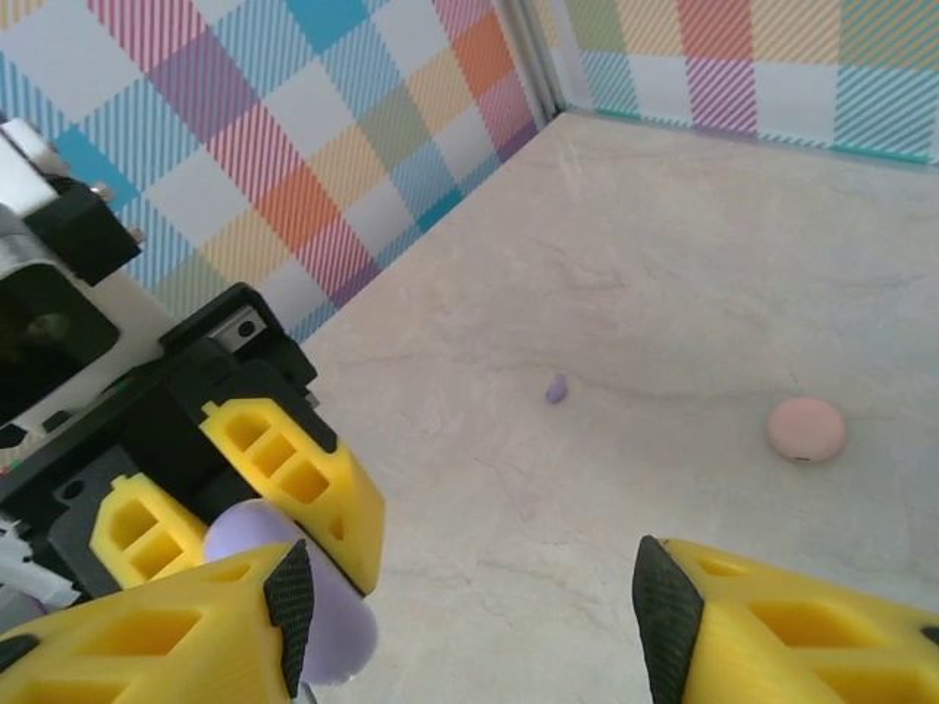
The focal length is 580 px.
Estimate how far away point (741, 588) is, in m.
0.070
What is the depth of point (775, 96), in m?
0.622
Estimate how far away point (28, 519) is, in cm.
15.9
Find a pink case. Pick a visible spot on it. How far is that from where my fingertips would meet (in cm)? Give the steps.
Where the fingertips would meet: pixel (471, 571), depth ≈ 9.3 cm
Pink case: pixel (807, 431), depth ≈ 41.3 cm
Forward = object depth − fingertip depth = 41.3 − 9.3 = 32.0 cm
Right of the fingertips ≈ 24.8 cm
Down from the fingertips ≈ 2.1 cm
Distance = √(forward² + right² + down²) = √(32.0² + 24.8² + 2.1²) = 40.5 cm
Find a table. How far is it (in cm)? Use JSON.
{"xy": [660, 264], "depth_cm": 59.5}
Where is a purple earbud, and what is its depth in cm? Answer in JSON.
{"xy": [556, 387], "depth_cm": 54.7}
